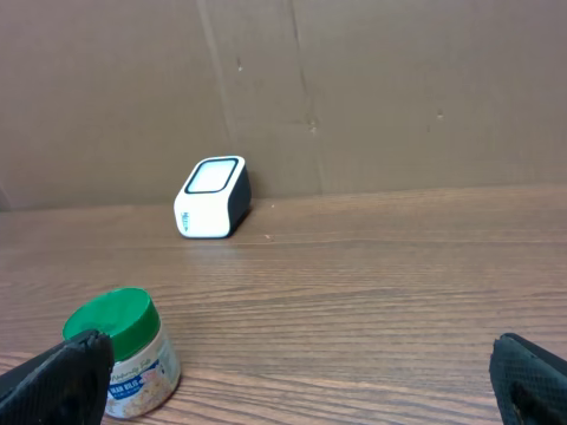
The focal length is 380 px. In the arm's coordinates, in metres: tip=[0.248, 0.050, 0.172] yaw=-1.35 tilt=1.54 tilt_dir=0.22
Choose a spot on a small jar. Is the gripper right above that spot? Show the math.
Small jar: pixel (119, 313)
Going straight down, the gripper lands: below the image
Offset right in the image: about -0.165 m
Offset up in the image: about 0.159 m
Image right, in the arm's axes = (cos(yaw), sin(yaw)) = (cos(-1.35), sin(-1.35)) = (0.219, -0.976)
Image up, in the arm's axes = (-sin(yaw), cos(yaw)) = (0.976, 0.219)
Move = offset right * image right + offset up * image up = -0.165 * (0.219, -0.976) + 0.159 * (0.976, 0.219) = (0.119, 0.196) m
Goal = tip + move = (0.248, 0.050) + (0.119, 0.196) = (0.367, 0.246) m
Length of the move = sqrt(0.119^2 + 0.196^2) = 0.229 m
Lined up (within 0.02 m)? 0.229 >= 0.02, so no
